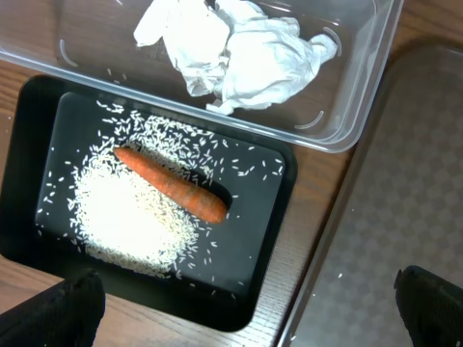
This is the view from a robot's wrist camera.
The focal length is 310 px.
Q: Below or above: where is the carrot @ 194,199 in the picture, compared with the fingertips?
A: above
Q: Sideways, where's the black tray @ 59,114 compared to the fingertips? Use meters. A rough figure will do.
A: 0.20 to the left
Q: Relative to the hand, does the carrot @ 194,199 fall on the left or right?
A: left
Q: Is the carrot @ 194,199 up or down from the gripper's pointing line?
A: down
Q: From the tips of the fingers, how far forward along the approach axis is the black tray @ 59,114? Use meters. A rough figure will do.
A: 0.26
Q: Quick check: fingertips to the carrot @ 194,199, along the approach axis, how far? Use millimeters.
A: 188
